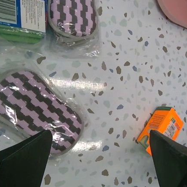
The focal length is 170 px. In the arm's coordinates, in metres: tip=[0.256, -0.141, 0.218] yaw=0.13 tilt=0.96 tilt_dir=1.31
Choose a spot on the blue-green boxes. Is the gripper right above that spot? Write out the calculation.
Blue-green boxes: pixel (17, 17)
Spot straight below the gripper: (59, 121)
Gap right in the image ~ -0.064 m
Gap up in the image ~ 0.154 m
Image right, in the arm's axes = (cos(yaw), sin(yaw)) = (cos(0.13), sin(0.13)) = (0.992, 0.130)
Image up, in the arm's axes = (-sin(yaw), cos(yaw)) = (-0.130, 0.992)
Move = gap right * image right + gap up * image up = -0.064 * (0.992, 0.130) + 0.154 * (-0.130, 0.992) = (-0.084, 0.144) m
New position = tip + move = (0.256, -0.141) + (-0.084, 0.144) = (0.172, 0.003) m
Distance to move = sqrt((-0.084)**2 + 0.144**2) = 0.167 m
Lined up (within 0.02 m)? 0.167 >= 0.02, so no
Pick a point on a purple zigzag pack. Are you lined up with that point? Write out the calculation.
Purple zigzag pack: pixel (37, 112)
Spot straight below the gripper: (59, 121)
Gap right in the image ~ -0.034 m
Gap up in the image ~ 0.015 m
Image right, in the arm's axes = (cos(yaw), sin(yaw)) = (cos(0.13), sin(0.13)) = (0.992, 0.130)
Image up, in the arm's axes = (-sin(yaw), cos(yaw)) = (-0.130, 0.992)
Move = gap right * image right + gap up * image up = -0.034 * (0.992, 0.130) + 0.015 * (-0.130, 0.992) = (-0.036, 0.010) m
New position = tip + move = (0.256, -0.141) + (-0.036, 0.010) = (0.220, -0.131) m
Distance to move = sqrt((-0.036)**2 + 0.010**2) = 0.037 m
Lined up (within 0.02 m)? 0.037 >= 0.02, so no
